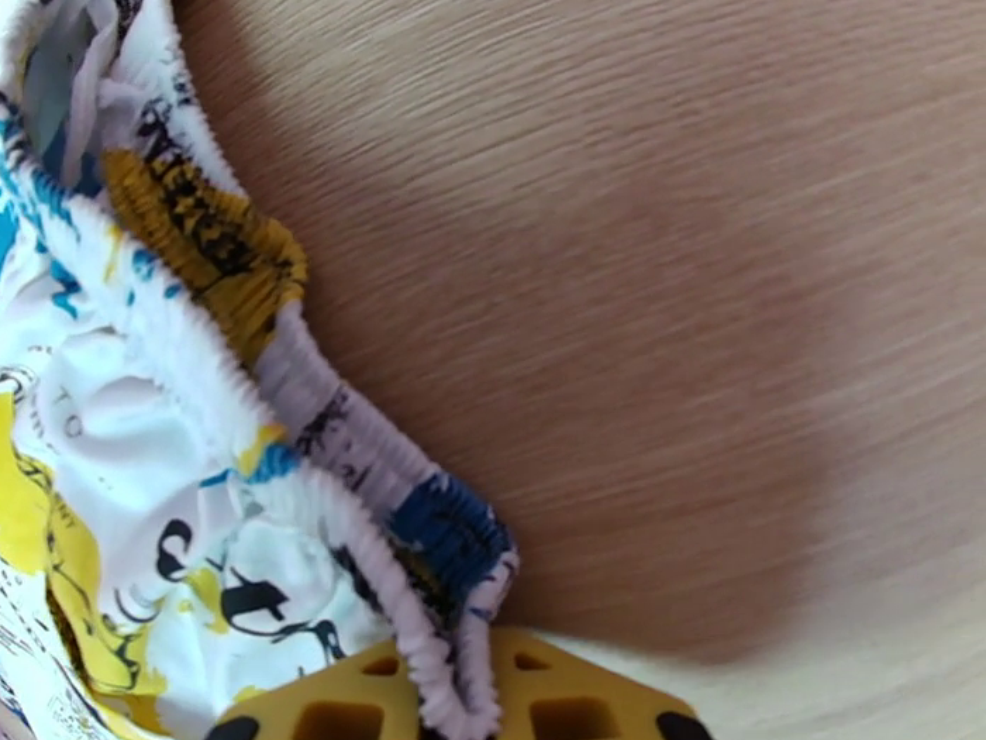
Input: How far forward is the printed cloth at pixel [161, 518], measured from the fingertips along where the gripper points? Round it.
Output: Close to 0.02 m.
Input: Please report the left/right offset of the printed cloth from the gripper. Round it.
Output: Maybe 0.06 m left.
